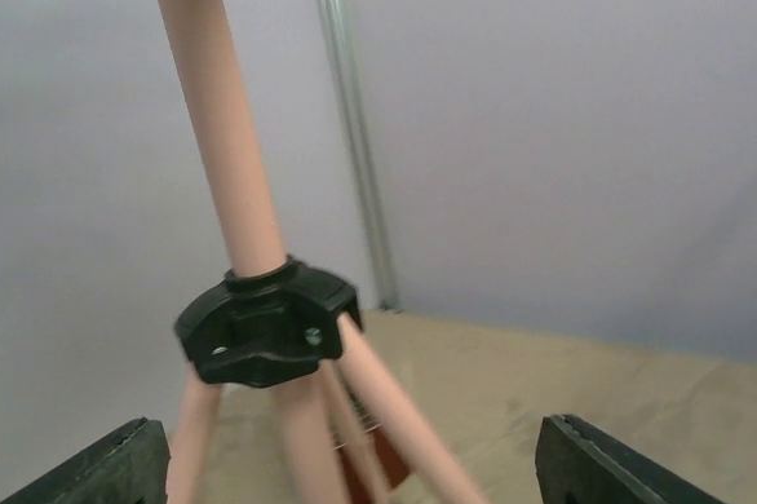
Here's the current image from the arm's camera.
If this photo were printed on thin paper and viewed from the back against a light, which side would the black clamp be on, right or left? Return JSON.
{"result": "right"}
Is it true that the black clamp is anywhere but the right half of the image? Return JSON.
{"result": "yes"}
